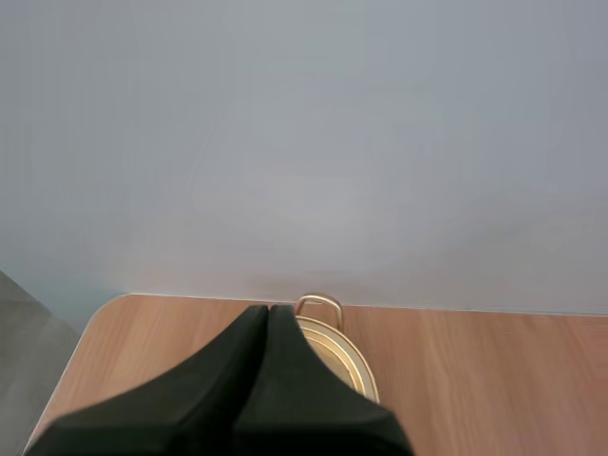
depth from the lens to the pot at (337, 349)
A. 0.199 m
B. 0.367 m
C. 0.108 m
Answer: B
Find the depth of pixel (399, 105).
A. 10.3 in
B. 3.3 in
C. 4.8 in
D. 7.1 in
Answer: A
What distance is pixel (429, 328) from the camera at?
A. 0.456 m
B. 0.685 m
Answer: A
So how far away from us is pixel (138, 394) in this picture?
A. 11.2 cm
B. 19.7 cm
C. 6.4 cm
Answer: C
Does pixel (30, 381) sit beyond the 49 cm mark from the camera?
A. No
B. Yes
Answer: B
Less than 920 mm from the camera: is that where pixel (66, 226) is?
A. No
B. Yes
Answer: B
